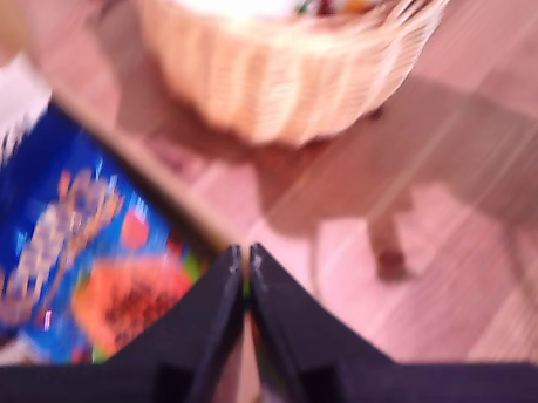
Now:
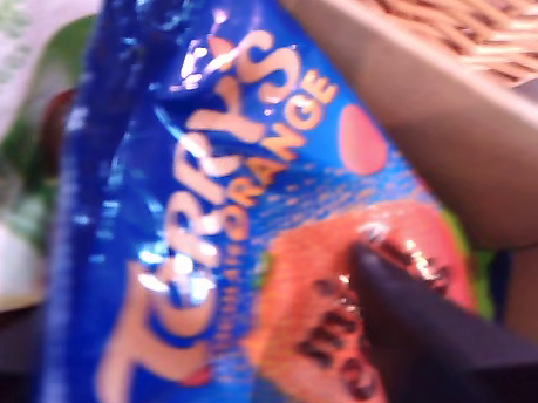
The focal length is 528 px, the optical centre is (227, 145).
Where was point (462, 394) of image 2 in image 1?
on the gripper
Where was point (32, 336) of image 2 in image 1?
on the gripper
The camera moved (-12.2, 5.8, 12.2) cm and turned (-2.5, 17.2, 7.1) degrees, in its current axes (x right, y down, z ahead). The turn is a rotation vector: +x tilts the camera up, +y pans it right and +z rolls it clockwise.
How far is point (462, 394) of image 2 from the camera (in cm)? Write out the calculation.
In image 1: it moves with the camera, so can't triangulate
Estimated depth ~ 8.1 cm
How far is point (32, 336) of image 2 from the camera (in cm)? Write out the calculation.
In image 1: it moves with the camera, so can't triangulate
Estimated depth ~ 8.8 cm
